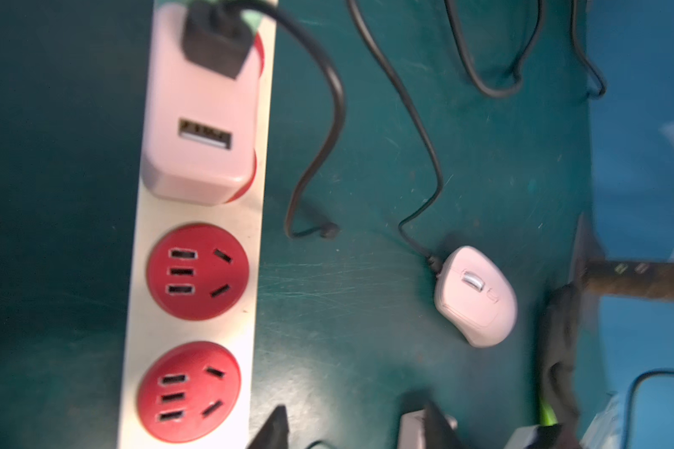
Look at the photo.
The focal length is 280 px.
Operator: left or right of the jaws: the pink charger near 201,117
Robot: Pretty sure it's left.
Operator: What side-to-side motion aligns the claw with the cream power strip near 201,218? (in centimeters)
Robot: 5.9 cm to the left, roughly.
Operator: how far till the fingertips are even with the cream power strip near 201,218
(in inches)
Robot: About 1.5 in, forward only.
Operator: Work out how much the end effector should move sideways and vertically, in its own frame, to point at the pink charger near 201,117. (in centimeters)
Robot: It's 3.9 cm to the left and 8.3 cm up in the gripper's frame.
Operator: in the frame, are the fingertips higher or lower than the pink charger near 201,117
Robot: The fingertips are lower in the frame.
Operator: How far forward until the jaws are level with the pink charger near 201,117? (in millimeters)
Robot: 16 mm from the fingertips.
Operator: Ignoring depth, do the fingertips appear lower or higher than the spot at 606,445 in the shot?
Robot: The fingertips are higher in the shot.
